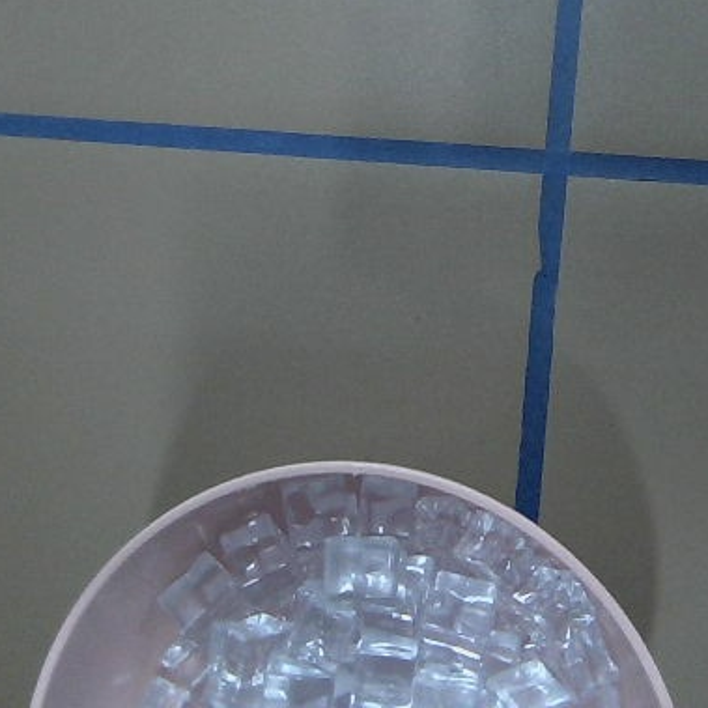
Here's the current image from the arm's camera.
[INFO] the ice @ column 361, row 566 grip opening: 1.0 inches
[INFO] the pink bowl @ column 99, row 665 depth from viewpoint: 11.3 inches
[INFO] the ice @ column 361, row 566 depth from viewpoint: 11.2 inches
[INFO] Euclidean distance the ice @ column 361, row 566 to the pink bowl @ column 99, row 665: 3.7 inches
